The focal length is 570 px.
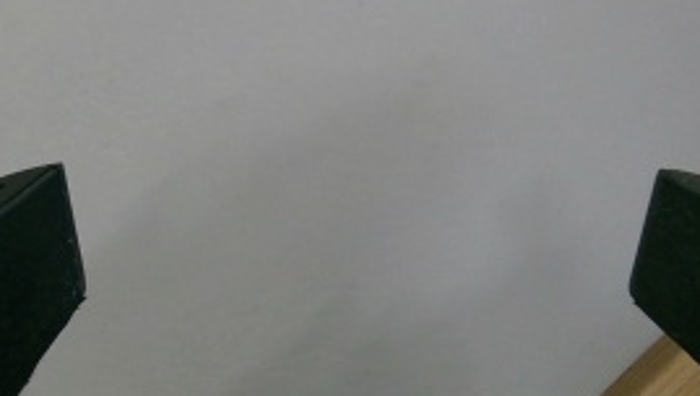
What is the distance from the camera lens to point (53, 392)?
0.137 meters

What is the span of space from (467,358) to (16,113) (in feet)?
0.538

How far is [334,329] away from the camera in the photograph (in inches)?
5.49

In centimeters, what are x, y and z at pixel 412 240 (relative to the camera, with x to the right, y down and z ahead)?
(1.6, 1.1, 14.9)

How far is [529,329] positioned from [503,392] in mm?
16

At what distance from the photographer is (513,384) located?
130 mm

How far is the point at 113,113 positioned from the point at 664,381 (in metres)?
0.169

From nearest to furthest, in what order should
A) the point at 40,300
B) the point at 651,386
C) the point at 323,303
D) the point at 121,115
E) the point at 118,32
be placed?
the point at 40,300, the point at 651,386, the point at 323,303, the point at 121,115, the point at 118,32

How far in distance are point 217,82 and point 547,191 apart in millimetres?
107

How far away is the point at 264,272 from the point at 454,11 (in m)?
0.106

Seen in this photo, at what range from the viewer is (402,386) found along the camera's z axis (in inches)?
5.19

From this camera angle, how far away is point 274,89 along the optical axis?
0.179 meters

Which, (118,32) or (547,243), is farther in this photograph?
(118,32)

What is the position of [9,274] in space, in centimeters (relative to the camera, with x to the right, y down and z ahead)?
(-4.6, 1.0, 7.3)

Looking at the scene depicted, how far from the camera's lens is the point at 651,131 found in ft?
0.519

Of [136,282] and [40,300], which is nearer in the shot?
[40,300]

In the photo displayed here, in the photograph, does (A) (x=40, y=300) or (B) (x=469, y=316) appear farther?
(B) (x=469, y=316)

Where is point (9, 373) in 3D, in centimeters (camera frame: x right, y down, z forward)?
(-4.6, 2.4, 7.3)

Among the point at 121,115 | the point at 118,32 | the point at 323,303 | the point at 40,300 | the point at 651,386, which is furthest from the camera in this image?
the point at 118,32

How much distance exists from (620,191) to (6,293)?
140 millimetres

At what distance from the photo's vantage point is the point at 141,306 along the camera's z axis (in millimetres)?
147

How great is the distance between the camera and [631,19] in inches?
7.00

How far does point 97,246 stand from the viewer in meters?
0.157
